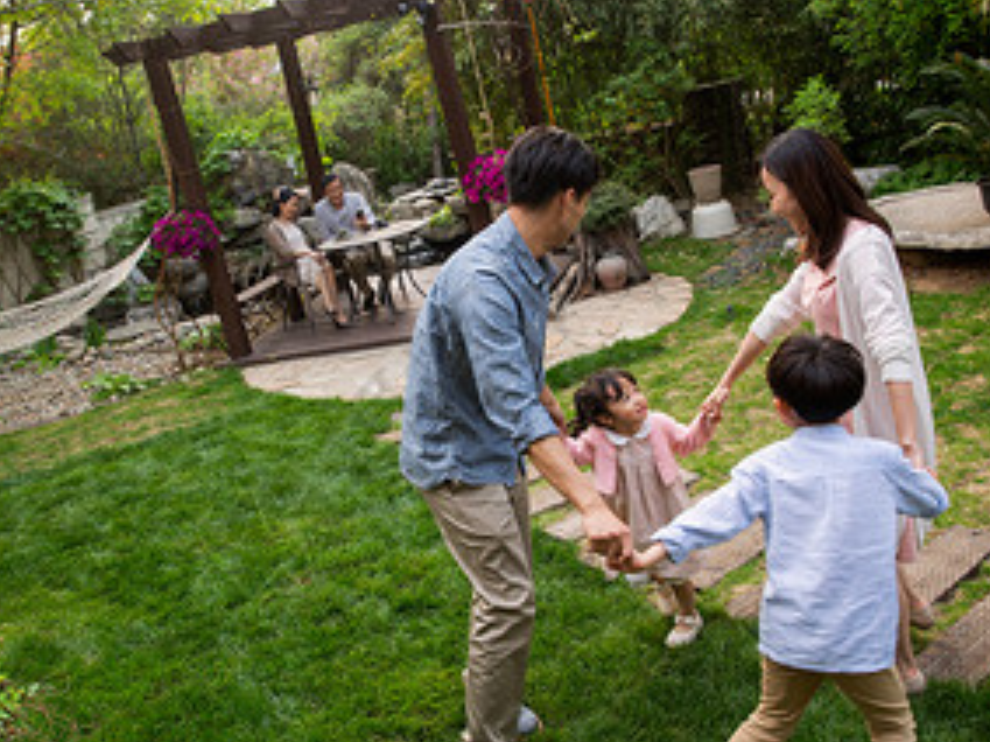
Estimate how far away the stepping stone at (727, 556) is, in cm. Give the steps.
Opposite edges: (692, 579), (763, 532)
True span: about 29.3 cm
Span in the image = sqrt((763 - 692)^2 + (579 - 532)^2) = 85 px
Focal length: about 900 px
Depth = focal length * true span / span in the image = 900 * 29.3 / 85 = 310.2 cm
